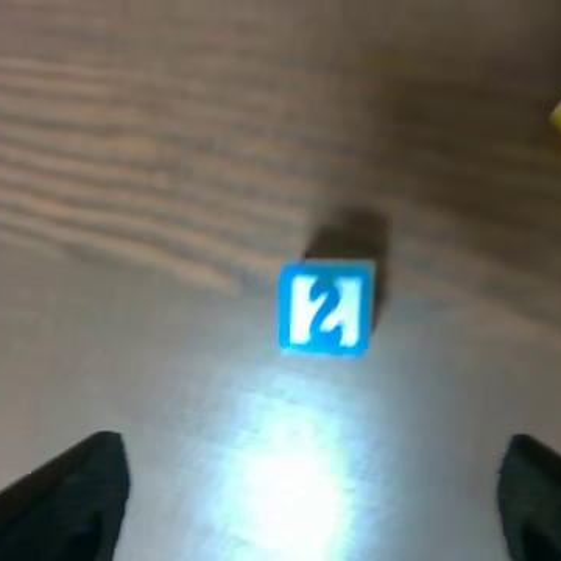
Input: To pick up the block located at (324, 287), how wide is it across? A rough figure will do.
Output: 3 cm.
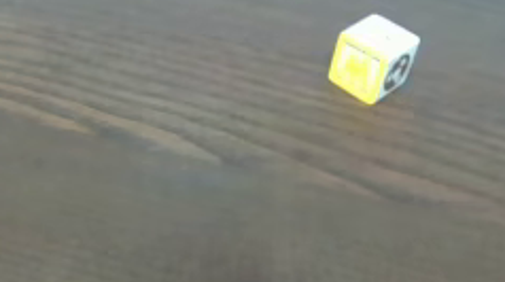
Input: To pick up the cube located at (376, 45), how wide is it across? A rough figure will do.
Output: 4 cm.
